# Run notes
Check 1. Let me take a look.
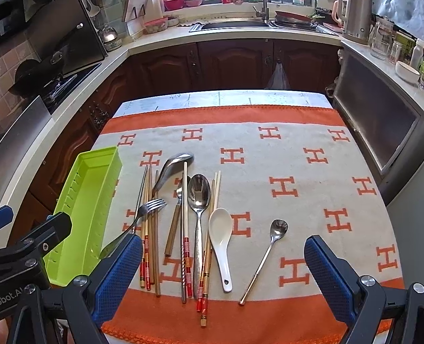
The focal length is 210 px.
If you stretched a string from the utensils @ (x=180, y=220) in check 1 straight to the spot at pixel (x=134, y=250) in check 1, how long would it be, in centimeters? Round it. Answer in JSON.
{"answer_cm": 24}
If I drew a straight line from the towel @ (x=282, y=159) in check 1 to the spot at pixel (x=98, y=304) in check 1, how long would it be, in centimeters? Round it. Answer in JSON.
{"answer_cm": 39}
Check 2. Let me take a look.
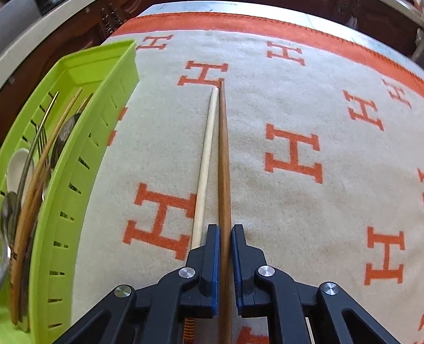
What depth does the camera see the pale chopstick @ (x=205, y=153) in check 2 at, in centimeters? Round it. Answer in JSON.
{"answer_cm": 15}
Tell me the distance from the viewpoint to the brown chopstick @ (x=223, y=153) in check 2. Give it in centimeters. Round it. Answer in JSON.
{"answer_cm": 15}
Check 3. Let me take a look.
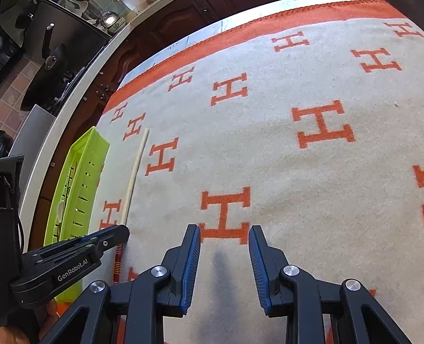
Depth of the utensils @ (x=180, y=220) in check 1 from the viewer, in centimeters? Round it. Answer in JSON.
{"answer_cm": 34}
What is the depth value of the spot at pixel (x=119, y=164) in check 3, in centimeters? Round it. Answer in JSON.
{"answer_cm": 30}
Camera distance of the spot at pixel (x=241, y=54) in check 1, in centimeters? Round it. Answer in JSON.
{"answer_cm": 90}
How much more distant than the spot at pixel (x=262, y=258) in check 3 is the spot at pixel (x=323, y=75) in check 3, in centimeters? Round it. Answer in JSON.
{"answer_cm": 8}
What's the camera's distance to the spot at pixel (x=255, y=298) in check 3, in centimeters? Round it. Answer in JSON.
{"answer_cm": 12}
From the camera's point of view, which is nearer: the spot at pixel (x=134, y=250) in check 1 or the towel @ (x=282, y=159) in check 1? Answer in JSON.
{"answer": "spot at pixel (x=134, y=250) in check 1"}
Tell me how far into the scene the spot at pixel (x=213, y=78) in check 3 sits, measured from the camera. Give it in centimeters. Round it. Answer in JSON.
{"answer_cm": 26}
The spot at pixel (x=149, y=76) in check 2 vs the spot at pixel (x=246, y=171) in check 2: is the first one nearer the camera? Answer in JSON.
{"answer": false}
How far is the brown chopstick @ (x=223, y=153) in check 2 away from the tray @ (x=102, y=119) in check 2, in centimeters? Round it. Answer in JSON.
{"answer_cm": 10}
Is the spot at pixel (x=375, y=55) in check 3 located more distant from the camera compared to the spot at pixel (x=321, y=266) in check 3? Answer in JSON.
{"answer": true}
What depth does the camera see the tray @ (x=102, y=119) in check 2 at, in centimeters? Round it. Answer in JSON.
{"answer_cm": 15}
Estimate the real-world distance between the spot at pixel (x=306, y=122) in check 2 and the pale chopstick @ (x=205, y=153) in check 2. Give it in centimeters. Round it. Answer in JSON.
{"answer_cm": 9}
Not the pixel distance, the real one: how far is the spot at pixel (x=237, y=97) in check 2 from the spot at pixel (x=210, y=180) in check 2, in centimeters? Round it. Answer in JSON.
{"answer_cm": 9}
